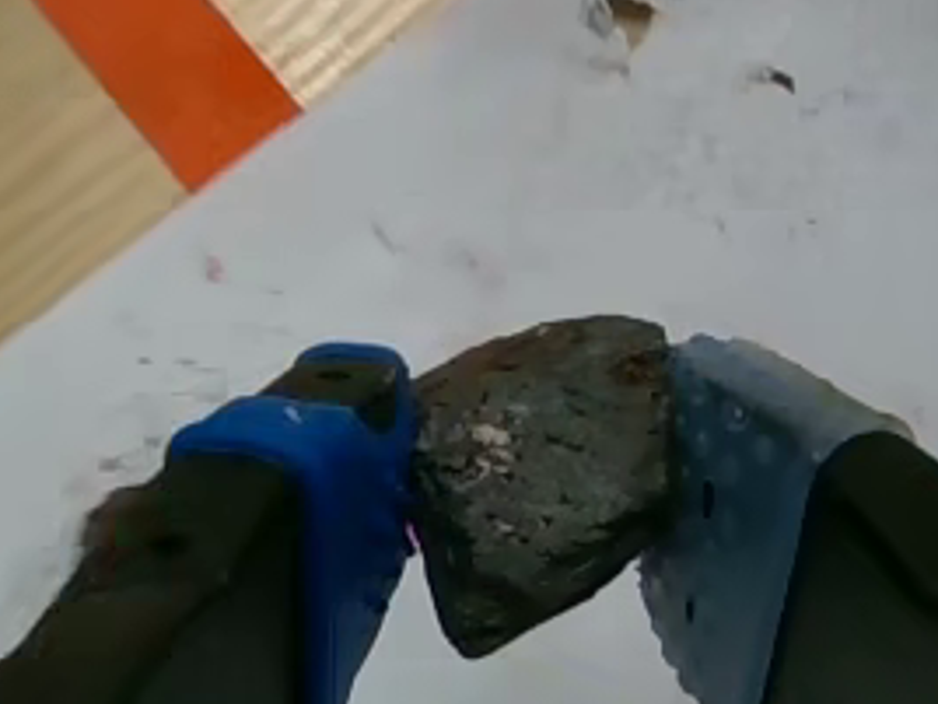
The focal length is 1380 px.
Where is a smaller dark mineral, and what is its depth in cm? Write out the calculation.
Location: (540, 467)
Opposite edges: (537, 326), (548, 616)
Span in pixels = √((548 - 537)² + (616 - 326)²) = 290 px
Physical span ≈ 2.9 cm
Depth = focal length · physical span / span in pixels = 1380 · 2.9 / 290 = 13.8 cm
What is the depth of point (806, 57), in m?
0.190
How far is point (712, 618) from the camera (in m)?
0.128
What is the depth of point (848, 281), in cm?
18.4
